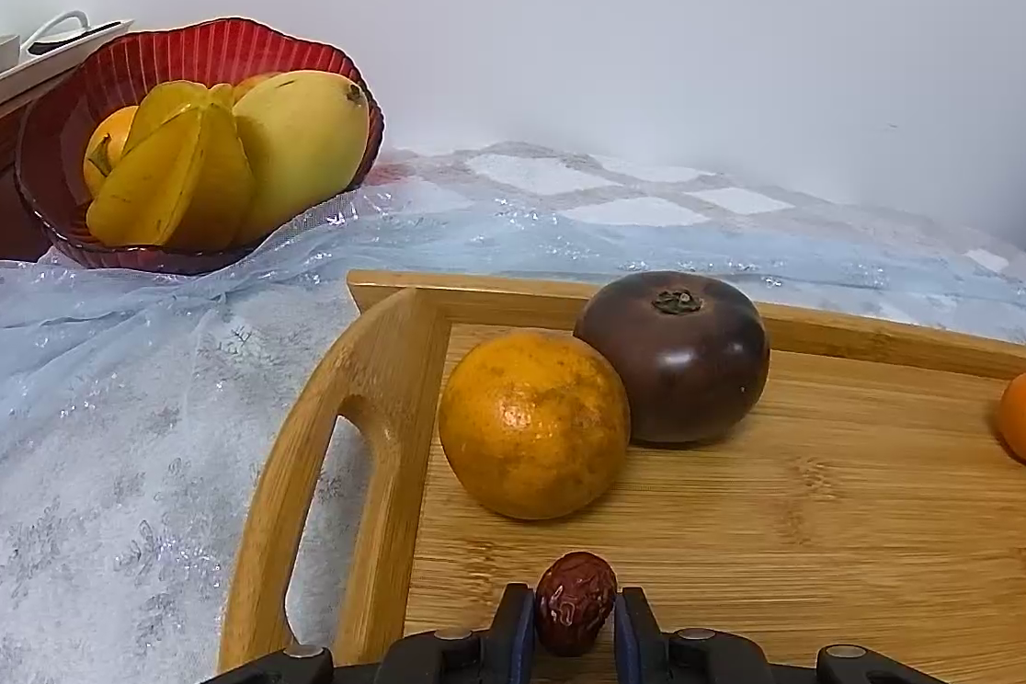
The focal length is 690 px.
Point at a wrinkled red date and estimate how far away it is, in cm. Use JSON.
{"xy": [575, 614], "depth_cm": 15.1}
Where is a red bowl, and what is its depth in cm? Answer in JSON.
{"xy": [58, 127], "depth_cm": 27.6}
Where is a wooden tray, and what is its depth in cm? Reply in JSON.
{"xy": [902, 503], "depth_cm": 22.7}
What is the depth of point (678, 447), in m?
0.234
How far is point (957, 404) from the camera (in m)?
0.278
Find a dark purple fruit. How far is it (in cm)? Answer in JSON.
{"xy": [673, 356], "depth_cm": 20.8}
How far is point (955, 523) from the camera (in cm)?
22.3
